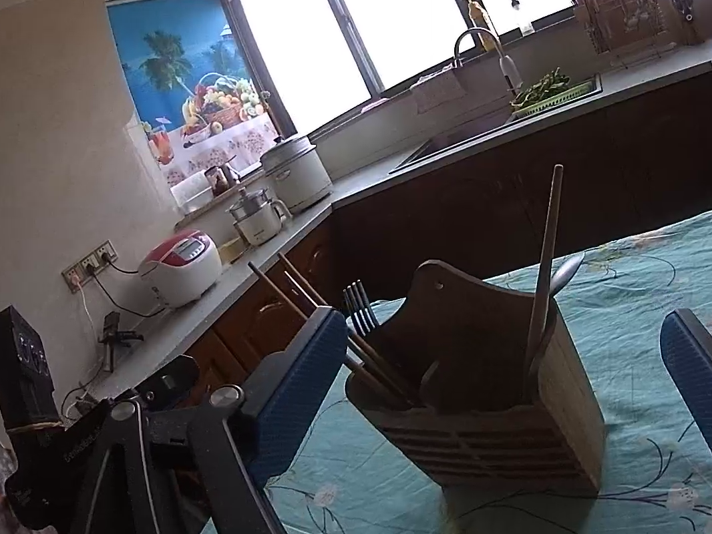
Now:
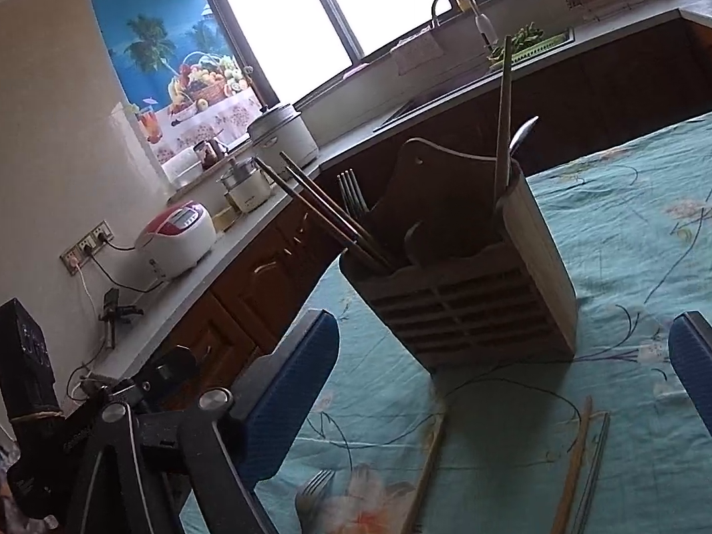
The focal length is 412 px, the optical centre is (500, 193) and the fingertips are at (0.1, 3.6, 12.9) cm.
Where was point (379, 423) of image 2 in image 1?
[385, 533]
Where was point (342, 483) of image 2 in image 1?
out of view
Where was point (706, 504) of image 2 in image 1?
out of view
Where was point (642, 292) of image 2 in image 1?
[676, 427]
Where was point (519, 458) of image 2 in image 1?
out of view
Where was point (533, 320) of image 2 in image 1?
[559, 466]
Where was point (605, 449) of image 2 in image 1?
out of view
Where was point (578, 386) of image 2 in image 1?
[602, 527]
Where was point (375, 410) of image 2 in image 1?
[381, 518]
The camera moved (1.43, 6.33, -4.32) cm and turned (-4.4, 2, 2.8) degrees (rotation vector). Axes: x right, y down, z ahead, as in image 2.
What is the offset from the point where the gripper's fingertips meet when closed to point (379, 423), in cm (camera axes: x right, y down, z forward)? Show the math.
Match in image 1: (385, 533)
Lens distortion: too large to triangulate
Depth ≈ 29.2 cm
Right of the camera ≈ -10.0 cm
Down from the camera ≈ 19.0 cm
From the fingertips = (right, down, depth) − fingertips = (-10.0, 19.0, 29.2) − (0.1, 3.6, 12.9) = (-10.1, 15.4, 16.3) cm
Is that point where the fingertips would close? no
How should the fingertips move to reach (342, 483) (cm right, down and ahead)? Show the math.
Match in image 1: out of view, so can't triangulate
Depth ≈ 24.3 cm
Right of the camera ≈ -12.2 cm
Down from the camera ≈ 22.4 cm
From the fingertips = (right, down, depth) − fingertips = (-12.2, 22.4, 24.3) − (0.1, 3.6, 12.9) = (-12.3, 18.8, 11.4) cm
Is that point where the fingertips would close? no
